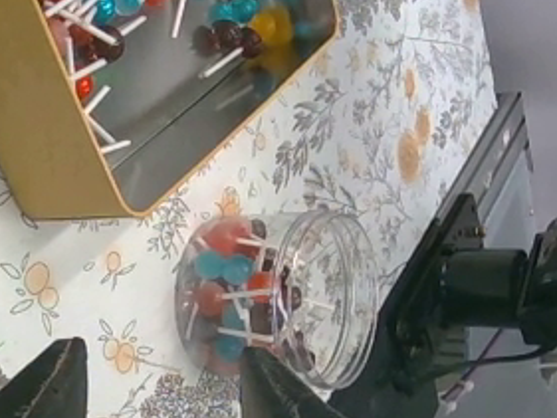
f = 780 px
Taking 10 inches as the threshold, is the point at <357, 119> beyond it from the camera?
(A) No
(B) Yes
B

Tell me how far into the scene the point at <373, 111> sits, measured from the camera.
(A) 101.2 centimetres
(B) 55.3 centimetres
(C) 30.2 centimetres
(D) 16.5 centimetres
B

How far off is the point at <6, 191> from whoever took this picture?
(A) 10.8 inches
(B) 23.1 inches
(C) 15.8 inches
A

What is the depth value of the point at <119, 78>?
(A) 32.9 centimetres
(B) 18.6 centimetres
A

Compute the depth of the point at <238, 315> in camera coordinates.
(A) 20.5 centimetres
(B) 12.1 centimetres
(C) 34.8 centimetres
C

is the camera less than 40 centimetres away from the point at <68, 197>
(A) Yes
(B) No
A

